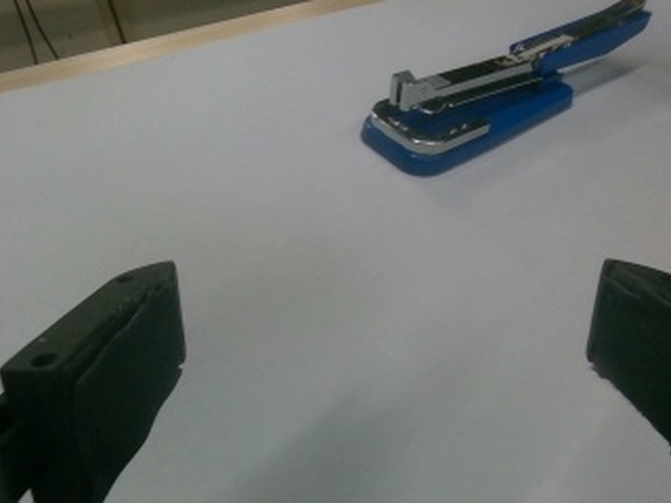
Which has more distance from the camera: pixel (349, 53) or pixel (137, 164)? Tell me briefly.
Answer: Pixel (349, 53) is more distant.
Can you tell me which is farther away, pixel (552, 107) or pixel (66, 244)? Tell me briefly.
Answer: Farther: pixel (552, 107)
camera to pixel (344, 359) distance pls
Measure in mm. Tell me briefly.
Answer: About 161 millimeters from the camera.
